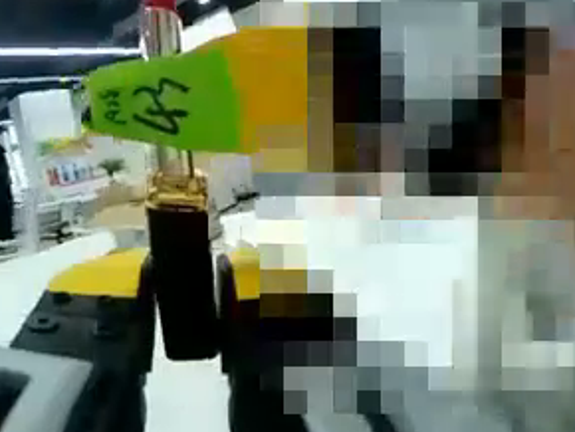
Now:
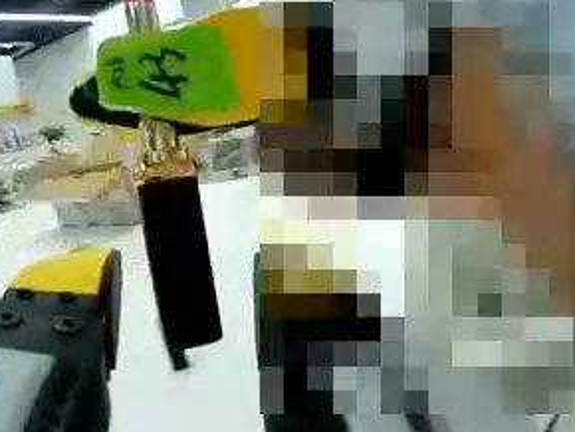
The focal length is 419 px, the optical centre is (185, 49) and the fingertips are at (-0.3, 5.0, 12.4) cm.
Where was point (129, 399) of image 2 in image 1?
[175, 407]
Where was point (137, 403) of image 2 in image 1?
[183, 413]
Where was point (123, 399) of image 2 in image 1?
[161, 405]
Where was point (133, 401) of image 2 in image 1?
[179, 412]
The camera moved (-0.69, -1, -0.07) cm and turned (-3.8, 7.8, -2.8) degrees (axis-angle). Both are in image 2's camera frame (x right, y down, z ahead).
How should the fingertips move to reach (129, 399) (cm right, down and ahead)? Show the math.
In image 1: (175, 407)
Lens distortion: too large to triangulate
Depth ≈ 24.0 cm
Right of the camera ≈ -4.3 cm
Down from the camera ≈ 27.4 cm
Offset = (right, down, depth) − fingertips = (-4.3, 27.4, 24.0) − (-0.3, 5.0, 12.4) = (-4.0, 22.4, 11.6) cm
Would closing now pinch that exact spot? no
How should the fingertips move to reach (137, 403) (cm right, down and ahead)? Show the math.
In image 1: (183, 413)
Lens distortion: too large to triangulate
Depth ≈ 23.4 cm
Right of the camera ≈ -3.6 cm
Down from the camera ≈ 27.2 cm
Offset = (right, down, depth) − fingertips = (-3.6, 27.2, 23.4) − (-0.3, 5.0, 12.4) = (-3.3, 22.2, 11.0) cm
Would closing now pinch that exact spot? no
